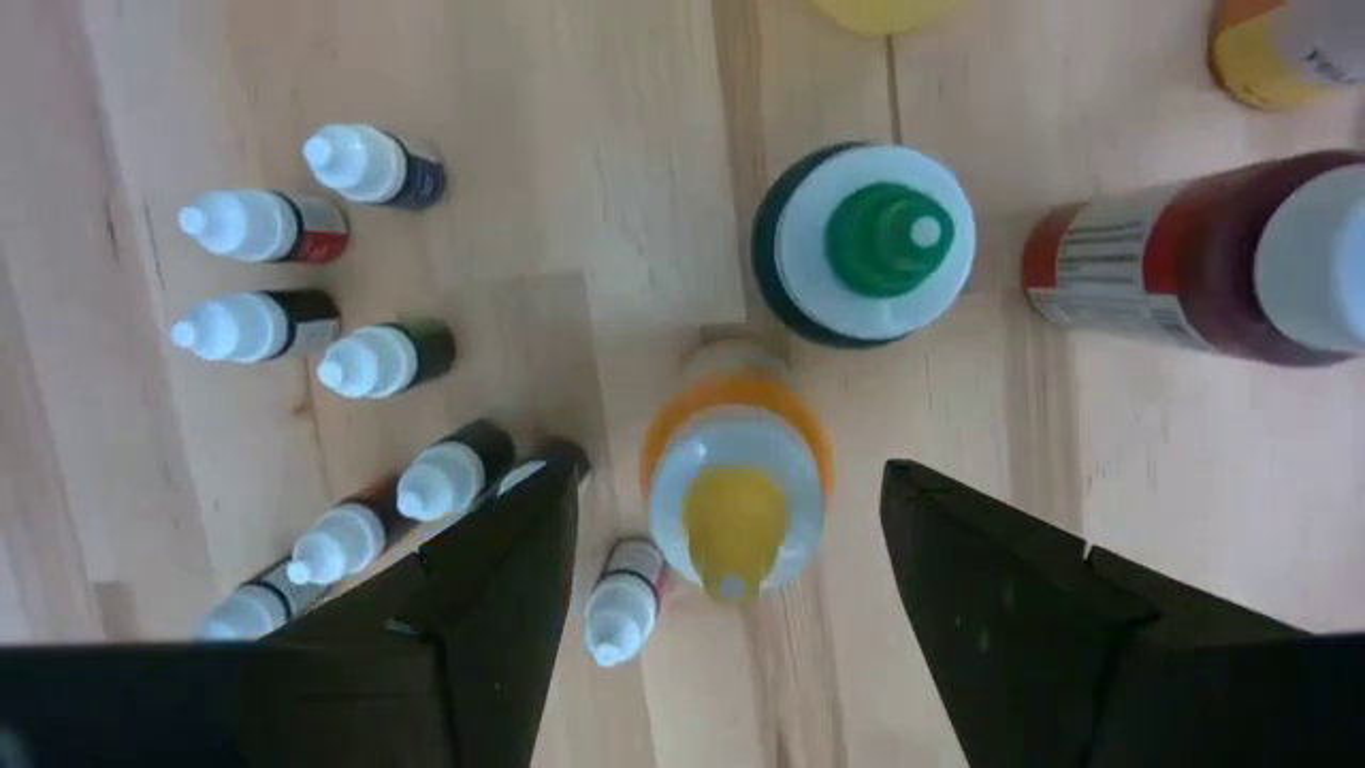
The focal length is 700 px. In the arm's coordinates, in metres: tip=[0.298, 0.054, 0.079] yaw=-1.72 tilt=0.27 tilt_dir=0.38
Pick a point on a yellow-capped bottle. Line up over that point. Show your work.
Yellow-capped bottle: at (736, 459)
Spot straight below the gripper: (745, 498)
Gap right in the picture ≈ -0.001 m
Gap up in the picture ≈ 0.007 m
Picture right, in the arm's axes = (cos(yaw), sin(yaw)) = (cos(-1.72), sin(-1.72)) = (-0.149, -0.989)
Picture up, in the arm's axes = (-sin(yaw), cos(yaw)) = (0.989, -0.149)
Move = gap right × picture right + gap up × picture up = -0.001 × (-0.149, -0.989) + 0.007 × (0.989, -0.149) = (0.007, 0.000) m
New position = tip + move = (0.298, 0.054) + (0.007, 0.000) = (0.305, 0.054) m
Distance to move = √(0.007² + 0.000²) = 0.007 m
Lined up already (within 0.02 m)? 0.007 < 0.02, so yes
